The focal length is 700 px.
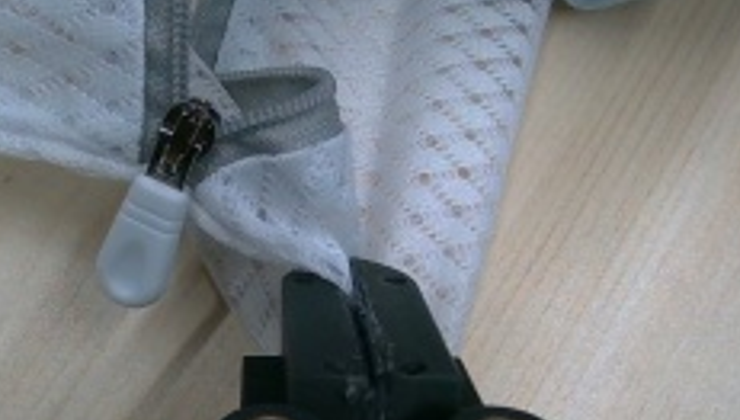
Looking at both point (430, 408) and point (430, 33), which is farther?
point (430, 33)

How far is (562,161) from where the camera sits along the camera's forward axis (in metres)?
0.133

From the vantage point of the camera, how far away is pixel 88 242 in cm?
11.2

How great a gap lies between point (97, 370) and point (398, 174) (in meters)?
0.057

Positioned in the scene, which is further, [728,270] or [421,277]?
[728,270]

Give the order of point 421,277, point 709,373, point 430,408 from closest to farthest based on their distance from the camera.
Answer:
point 430,408, point 421,277, point 709,373

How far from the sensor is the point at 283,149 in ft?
0.284

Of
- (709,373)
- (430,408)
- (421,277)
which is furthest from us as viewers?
(709,373)

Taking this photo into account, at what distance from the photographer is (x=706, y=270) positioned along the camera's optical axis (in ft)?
0.429

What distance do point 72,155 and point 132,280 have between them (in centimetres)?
2.6

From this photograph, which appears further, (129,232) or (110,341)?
(110,341)

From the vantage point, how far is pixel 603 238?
129mm

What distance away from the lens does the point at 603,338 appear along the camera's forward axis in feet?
0.402

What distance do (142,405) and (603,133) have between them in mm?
96

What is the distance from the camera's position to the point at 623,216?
0.132 m

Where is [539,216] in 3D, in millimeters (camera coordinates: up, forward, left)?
(-1, 129, -30)

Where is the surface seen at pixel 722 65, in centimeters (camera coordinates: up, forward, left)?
(2.7, 14.8, -6.8)

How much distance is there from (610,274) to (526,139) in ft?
0.093

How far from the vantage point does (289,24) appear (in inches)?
5.19

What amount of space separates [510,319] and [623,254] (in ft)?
0.080

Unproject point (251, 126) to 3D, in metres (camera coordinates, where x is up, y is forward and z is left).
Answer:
(0.010, 0.086, 0.015)

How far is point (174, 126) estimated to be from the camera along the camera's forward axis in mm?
82

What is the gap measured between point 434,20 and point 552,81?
0.083 ft
